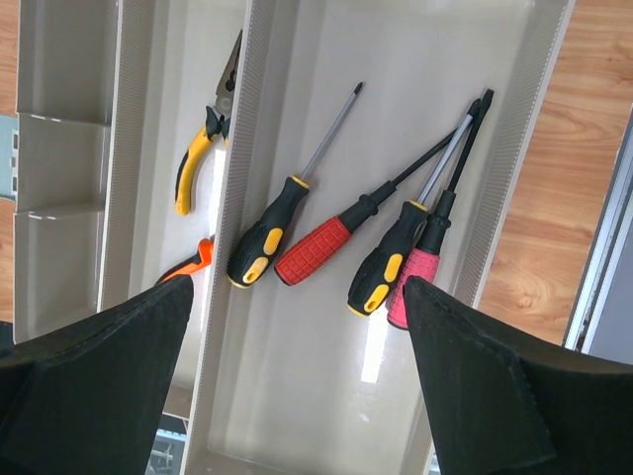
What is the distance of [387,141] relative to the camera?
0.830 feet

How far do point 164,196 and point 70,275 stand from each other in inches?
8.87

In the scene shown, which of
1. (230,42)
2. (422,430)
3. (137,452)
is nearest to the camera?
(137,452)

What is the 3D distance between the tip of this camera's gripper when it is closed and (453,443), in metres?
0.074

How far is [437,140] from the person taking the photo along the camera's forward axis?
0.816 ft

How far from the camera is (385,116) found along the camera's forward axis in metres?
0.250

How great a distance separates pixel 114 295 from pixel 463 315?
0.339 m

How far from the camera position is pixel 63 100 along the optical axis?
410mm

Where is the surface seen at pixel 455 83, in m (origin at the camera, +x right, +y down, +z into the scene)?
(0.090, -0.095, 0.241)

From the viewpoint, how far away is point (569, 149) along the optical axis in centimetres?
41.5

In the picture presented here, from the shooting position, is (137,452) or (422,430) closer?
(137,452)

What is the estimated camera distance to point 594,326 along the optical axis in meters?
0.493

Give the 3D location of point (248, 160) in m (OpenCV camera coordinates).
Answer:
(-0.043, -0.049, 0.256)

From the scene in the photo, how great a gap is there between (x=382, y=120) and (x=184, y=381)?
31.0 cm

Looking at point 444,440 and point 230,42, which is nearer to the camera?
point 444,440

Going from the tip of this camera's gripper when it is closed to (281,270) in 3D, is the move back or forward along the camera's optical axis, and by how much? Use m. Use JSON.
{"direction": "forward", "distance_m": 0.109}

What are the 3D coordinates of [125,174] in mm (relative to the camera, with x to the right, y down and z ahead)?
(-163, -52, 330)

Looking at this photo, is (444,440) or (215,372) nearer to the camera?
(444,440)

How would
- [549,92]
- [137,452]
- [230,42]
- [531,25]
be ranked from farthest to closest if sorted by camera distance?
[549,92], [230,42], [531,25], [137,452]

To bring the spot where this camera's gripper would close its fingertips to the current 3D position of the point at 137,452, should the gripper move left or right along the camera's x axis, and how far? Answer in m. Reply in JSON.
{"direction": "left", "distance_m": 0.042}

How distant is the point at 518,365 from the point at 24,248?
1.598 ft

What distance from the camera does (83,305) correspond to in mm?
506

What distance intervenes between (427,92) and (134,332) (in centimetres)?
22.0

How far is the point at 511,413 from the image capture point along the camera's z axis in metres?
0.071

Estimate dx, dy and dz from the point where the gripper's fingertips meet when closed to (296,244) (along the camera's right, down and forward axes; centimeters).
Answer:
(-0.5, -1.3, 11.3)

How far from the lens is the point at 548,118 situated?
41.2 centimetres

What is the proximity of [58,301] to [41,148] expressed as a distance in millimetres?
187
